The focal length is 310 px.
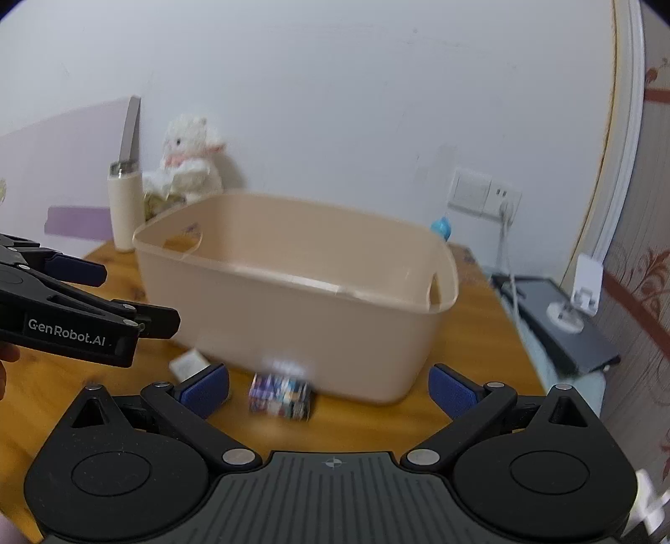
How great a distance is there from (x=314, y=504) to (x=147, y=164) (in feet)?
2.859

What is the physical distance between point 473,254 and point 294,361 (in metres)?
0.609

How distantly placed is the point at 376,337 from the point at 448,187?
0.542 m

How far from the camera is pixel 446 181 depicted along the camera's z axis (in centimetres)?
62.4

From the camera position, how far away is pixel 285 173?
658 millimetres

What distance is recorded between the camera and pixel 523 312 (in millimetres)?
553

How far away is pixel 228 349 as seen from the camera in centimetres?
25.7

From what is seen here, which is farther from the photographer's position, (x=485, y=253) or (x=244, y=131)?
(x=485, y=253)

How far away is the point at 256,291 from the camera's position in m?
0.212

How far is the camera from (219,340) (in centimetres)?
25.4

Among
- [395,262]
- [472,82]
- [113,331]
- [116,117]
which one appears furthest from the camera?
[116,117]

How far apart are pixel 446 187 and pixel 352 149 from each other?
22.1 cm

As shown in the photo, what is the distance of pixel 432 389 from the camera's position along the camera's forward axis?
0.419 feet

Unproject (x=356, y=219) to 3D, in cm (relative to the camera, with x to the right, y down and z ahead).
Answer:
(2.9, -9.3, 38.0)

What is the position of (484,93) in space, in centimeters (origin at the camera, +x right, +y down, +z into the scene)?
(32.3, -42.6, 50.7)

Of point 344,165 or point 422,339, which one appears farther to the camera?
point 344,165

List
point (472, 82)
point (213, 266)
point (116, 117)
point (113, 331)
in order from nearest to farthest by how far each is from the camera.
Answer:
point (113, 331) < point (213, 266) < point (472, 82) < point (116, 117)

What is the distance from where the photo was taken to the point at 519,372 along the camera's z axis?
0.334 meters

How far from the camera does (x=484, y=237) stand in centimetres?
67.6

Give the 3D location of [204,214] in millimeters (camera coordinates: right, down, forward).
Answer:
(-163, -101, 366)

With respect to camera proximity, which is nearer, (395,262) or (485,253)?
(395,262)

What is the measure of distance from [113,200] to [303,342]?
0.431 meters

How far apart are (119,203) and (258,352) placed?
1.272 feet
